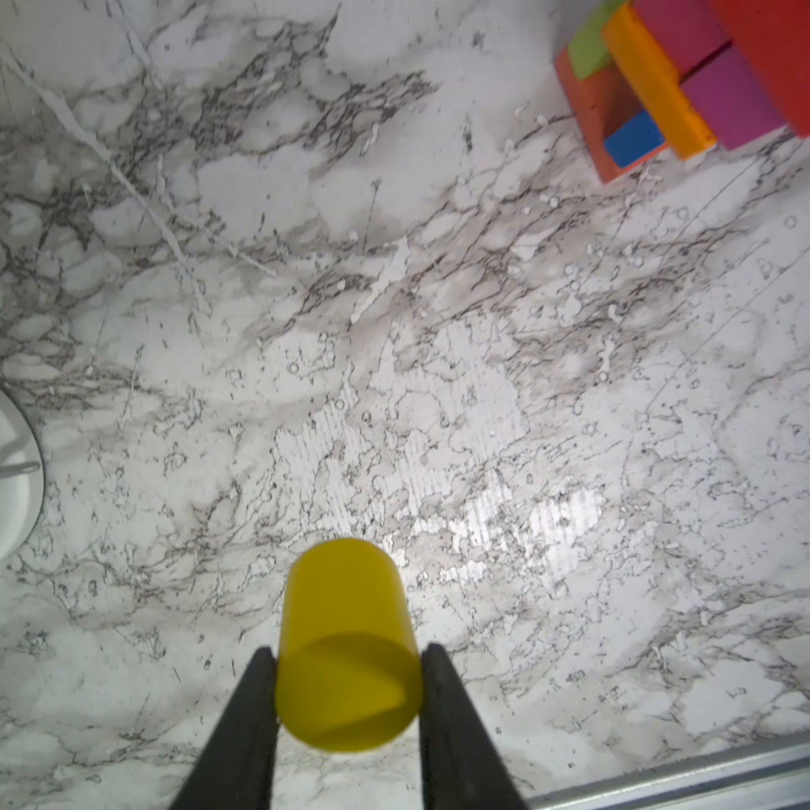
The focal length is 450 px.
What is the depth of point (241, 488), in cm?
25.5
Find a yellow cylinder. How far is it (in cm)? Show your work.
Pixel: (349, 679)
Endpoints: (279, 645), (416, 645)
Size in pixels = 416 − 279 = 137 px
Actual size ≈ 2.7 cm
Distance = focal length × actual size ÷ size in pixels = 450 × 2.7 ÷ 137 = 8.9 cm
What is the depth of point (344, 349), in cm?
24.1
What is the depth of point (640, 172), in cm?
22.4
